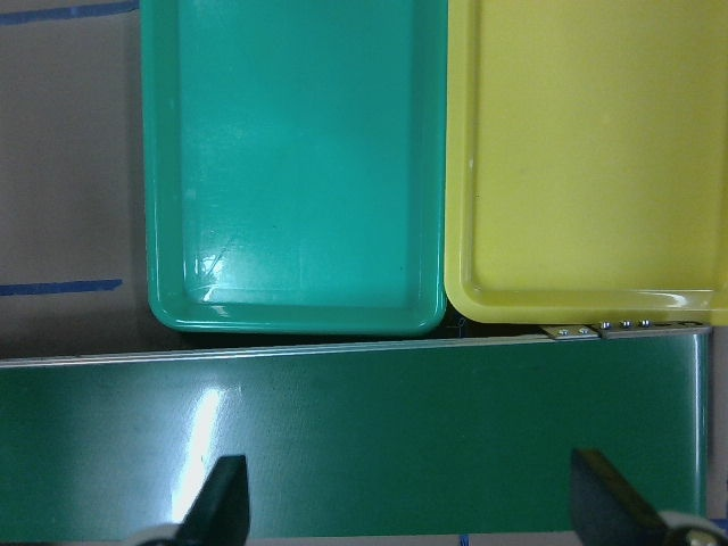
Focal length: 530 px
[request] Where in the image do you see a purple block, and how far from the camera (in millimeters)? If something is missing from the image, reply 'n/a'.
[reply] n/a
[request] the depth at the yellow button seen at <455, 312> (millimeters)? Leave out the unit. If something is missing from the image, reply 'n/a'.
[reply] n/a
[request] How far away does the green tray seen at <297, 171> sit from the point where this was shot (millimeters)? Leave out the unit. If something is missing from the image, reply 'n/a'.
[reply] 456
